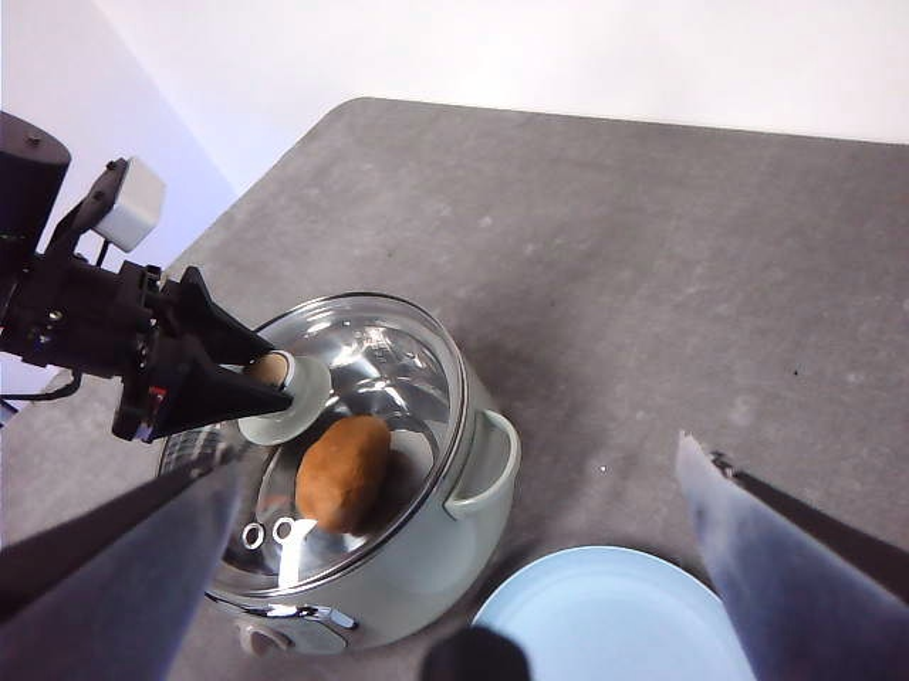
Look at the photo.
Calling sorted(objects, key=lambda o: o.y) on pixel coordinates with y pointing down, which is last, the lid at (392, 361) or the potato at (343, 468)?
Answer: the potato
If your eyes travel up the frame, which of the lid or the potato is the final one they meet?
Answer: the lid
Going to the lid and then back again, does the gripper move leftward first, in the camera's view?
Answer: yes
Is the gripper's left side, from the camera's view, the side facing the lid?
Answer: yes
